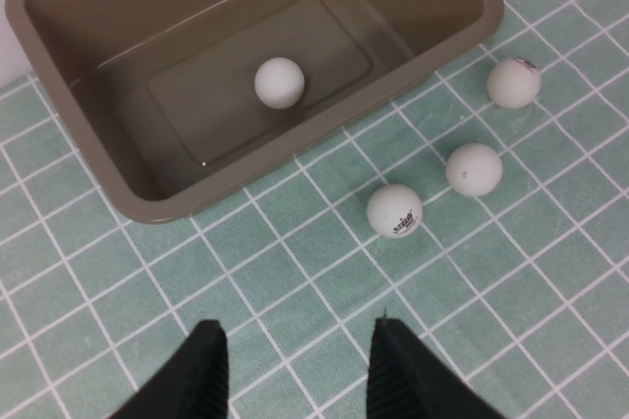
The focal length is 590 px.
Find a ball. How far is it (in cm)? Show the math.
Pixel: (515, 74)
Edges: (513, 57), (513, 108)
Apparent size = 108 - 57 = 51 px
True size ≈ 3.9 cm
Distance from the camera = focal length * true size / apparent size = 590 * 3.9 / 51 = 45.1 cm
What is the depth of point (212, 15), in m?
0.537
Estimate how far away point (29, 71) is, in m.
0.520
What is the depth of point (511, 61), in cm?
47.2
